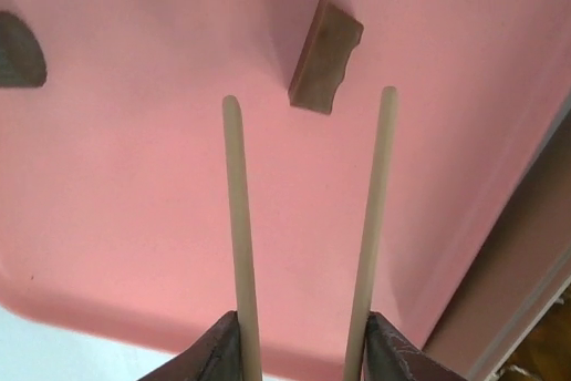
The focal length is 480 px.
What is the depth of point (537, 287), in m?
0.176
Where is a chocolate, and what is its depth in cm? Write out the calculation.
Pixel: (334, 34)
Endpoints: (302, 50), (345, 65)
Apparent span = √((345 − 302)² + (65 − 50)²) = 46 px
Actual span ≈ 1.6 cm
Distance from the camera = focal length × actual span / apparent span = 480 × 1.6 / 46 = 16.7 cm
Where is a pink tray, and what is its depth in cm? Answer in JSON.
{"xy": [93, 189], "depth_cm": 20.9}
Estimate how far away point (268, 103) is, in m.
0.190
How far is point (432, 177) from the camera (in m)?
0.206
